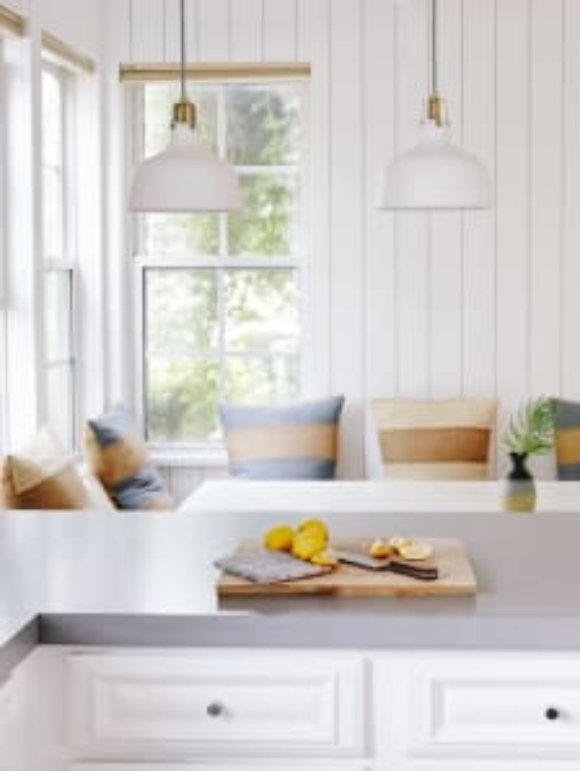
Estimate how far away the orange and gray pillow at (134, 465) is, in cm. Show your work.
Opposite edges: (98, 415), (143, 510)
Real size parallel to the image plane ≈ 32.4 cm
Size in the image = √((143 - 98)² + (510 - 415)²) = 105 px
Focal length ≈ 1420 px
Distance = focal length × real size / size in the image = 1420 × 32.4 / 105 = 438.2 cm
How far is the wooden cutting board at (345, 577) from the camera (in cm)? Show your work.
Opposite edges: (218, 574), (474, 572)
Real size parallel to the image plane ≈ 39.4 cm
Size in the image = √((474 - 218)² + (574 - 572)²) = 256 px
Distance = focal length × real size / size in the image = 1420 × 39.4 / 256 = 218.5 cm
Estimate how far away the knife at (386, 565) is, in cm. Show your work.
Opposite edges: (335, 555), (438, 576)
Real size parallel to the image plane ≈ 17.0 cm
Size in the image = √((438 - 335)² + (576 - 555)²) = 105 px
Distance = focal length × real size / size in the image = 1420 × 17.0 / 105 = 229.9 cm
